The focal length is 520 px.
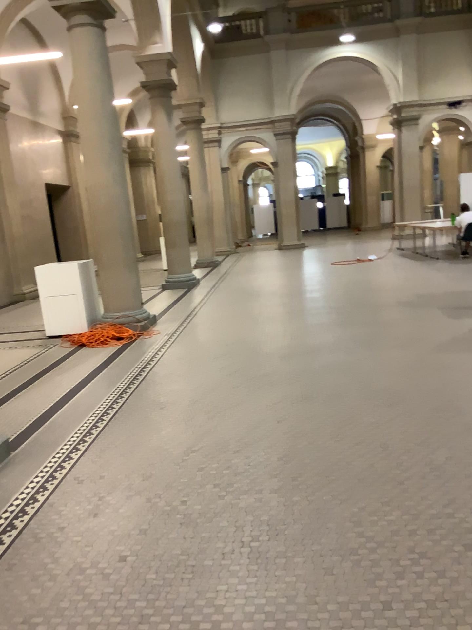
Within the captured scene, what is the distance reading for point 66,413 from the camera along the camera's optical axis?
414 centimetres

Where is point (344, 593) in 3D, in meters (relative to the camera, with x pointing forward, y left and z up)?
(2.00, -0.42, -1.09)

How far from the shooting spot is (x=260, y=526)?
2463mm

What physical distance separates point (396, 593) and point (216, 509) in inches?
38.1

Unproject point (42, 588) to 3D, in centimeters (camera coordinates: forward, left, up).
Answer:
(219, 81, -117)

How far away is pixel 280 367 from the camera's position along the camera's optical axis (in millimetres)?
4848

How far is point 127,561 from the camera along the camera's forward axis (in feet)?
7.58

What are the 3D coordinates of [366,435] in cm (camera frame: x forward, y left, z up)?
(331, -83, -81)

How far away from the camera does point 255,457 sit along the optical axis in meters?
3.14

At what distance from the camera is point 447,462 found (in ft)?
9.46

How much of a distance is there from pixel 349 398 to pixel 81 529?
2162mm

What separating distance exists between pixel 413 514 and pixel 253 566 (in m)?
0.80

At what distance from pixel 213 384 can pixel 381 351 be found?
1.66 meters

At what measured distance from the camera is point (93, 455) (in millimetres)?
3363

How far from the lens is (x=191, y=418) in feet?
12.6

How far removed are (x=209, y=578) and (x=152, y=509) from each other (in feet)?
2.06

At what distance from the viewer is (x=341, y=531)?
2.37 meters
